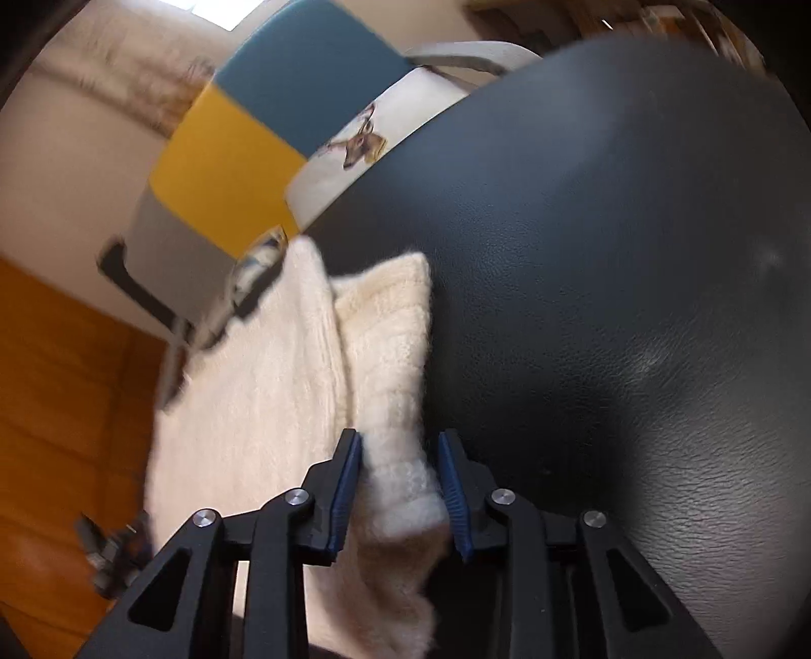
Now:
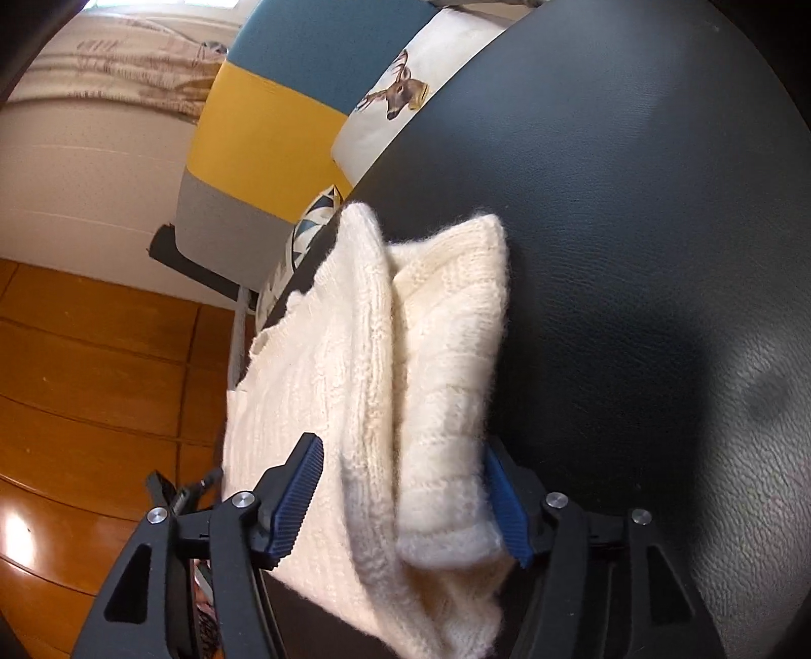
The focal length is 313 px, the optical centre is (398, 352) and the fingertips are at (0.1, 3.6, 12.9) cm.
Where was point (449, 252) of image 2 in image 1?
[382, 283]
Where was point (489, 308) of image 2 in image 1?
[416, 328]
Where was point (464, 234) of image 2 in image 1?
[396, 268]
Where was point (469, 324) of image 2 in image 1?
[400, 341]
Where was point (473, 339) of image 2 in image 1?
[404, 352]
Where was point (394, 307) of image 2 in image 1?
[337, 328]
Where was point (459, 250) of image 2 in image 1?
[391, 281]
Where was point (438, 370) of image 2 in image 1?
[378, 378]
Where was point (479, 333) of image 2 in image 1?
[409, 348]
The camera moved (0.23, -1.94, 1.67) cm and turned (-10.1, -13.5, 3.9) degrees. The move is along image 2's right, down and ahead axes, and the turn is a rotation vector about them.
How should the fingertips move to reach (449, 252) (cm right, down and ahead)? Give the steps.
Match in image 1: (382, 283)
Lens distortion: too large to triangulate
Depth ≈ 13.5 cm
Right of the camera ≈ 2.3 cm
Down from the camera ≈ -4.5 cm
Offset = (right, down, depth) − fingertips = (2.3, -4.5, 13.5) − (0.1, 3.6, 12.9) = (2.2, -8.1, 0.6) cm
If I closed now, would that point be between the fingertips? no
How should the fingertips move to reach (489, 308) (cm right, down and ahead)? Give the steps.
Match in image 1: (416, 328)
Lens distortion: small
With the camera's turn undone = (416, 328) rotated by (10.1, 13.5, -3.9) degrees = (491, 265)
Disparity in y = 265 − 308 = -43 px
Pixels from centre = 265 − 352 = -87 px
Depth = (focal length × move down − pixels from centre × move ahead) ÷ disparity = (313 × (-1.94) − (-87) × 1.67) ÷ (-43) = (-607.22 − (-145.29)) ÷ (-43) = -461.93 ÷ (-43) = 10.7 cm
Right of the camera = (x − centre x) × depth ÷ focal length = (489 − 398) × 10.7 ÷ 313 = 3.1 cm
Down from the camera = (y − centre y) × depth ÷ focal length = (308 − 352) × 10.7 ÷ 313 = -1.5 cm
Offset = (right, down, depth) − fingertips = (3.1, -1.5, 10.7) − (0.1, 3.6, 12.9) = (3.0, -5.1, -2.2) cm
If I closed now, would that point be between the fingertips? no
